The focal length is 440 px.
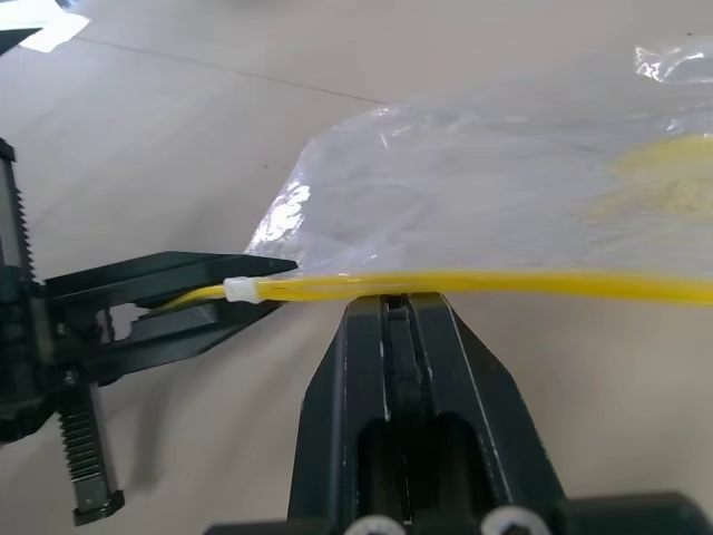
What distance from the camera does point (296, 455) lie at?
2.31 inches

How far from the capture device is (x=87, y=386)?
0.133 meters

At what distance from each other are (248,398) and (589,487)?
0.108m

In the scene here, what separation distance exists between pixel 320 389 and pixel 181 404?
4.49 inches

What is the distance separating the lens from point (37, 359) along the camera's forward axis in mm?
115

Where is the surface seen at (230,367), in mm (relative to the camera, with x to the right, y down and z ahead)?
(-45, 37, 163)

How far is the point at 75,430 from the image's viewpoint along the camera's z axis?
132mm

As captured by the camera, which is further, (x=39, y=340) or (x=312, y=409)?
(x=39, y=340)

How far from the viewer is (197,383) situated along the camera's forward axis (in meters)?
0.162

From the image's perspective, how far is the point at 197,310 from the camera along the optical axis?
0.426ft

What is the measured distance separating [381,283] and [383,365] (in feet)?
0.072

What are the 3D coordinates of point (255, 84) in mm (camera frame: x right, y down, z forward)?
(-61, -117, 278)

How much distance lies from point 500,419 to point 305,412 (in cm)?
2.7

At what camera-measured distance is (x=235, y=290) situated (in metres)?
0.115

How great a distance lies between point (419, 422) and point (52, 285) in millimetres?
121

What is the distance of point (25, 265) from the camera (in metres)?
0.121

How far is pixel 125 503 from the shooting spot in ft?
0.469

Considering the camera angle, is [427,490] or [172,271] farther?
[172,271]

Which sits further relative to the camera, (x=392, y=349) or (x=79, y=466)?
(x=79, y=466)

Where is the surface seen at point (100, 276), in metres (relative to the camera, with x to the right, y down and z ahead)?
(-0.076, 0.003, 0.132)
